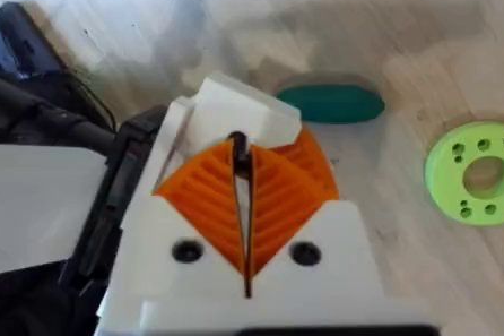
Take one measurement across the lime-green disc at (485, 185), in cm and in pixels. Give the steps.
True size ≈ 8.7 cm
Opposite edges: (485, 122), (485, 224)
Apparent size = 224 - 122 = 102 px
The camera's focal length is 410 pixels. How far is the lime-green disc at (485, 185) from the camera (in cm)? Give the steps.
Depth = focal length * true size / apparent size = 410 * 8.7 / 102 = 35.0 cm
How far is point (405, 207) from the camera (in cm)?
37.8
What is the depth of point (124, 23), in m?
0.381
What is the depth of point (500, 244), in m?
0.370
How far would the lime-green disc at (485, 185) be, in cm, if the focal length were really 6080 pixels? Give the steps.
Depth = focal length * true size / apparent size = 6080 * 8.7 / 102 = 518.6 cm
